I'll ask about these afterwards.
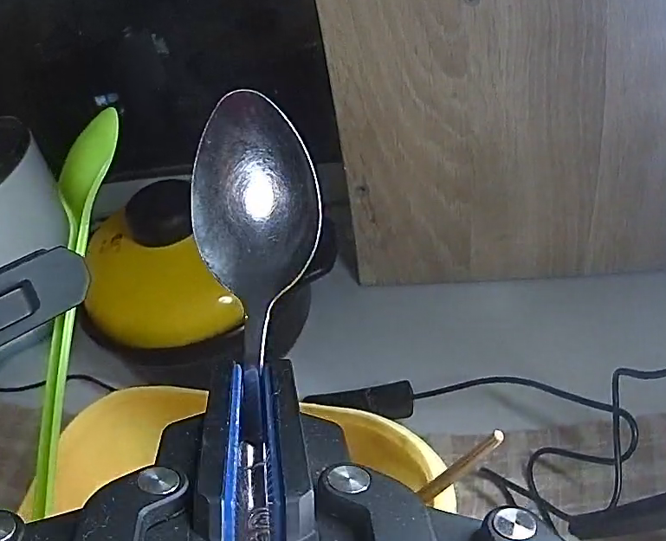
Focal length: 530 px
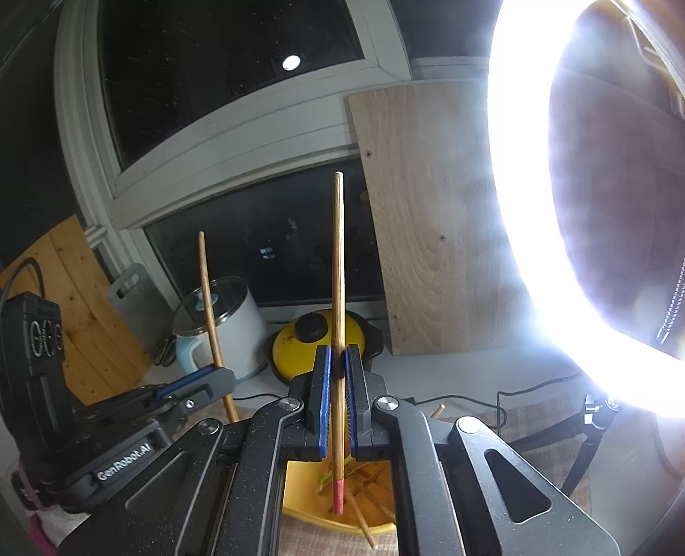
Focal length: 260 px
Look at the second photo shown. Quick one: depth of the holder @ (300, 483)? Roughly 22.8 cm.
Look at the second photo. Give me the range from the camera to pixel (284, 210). Roughly 47.2 cm.
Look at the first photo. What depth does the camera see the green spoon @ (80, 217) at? Roughly 15.8 cm.
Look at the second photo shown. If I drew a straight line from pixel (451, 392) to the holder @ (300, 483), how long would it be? Roughly 25.5 cm.
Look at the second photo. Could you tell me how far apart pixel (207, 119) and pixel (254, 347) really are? Roughly 40.8 cm.
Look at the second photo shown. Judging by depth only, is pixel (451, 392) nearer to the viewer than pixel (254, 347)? Yes.
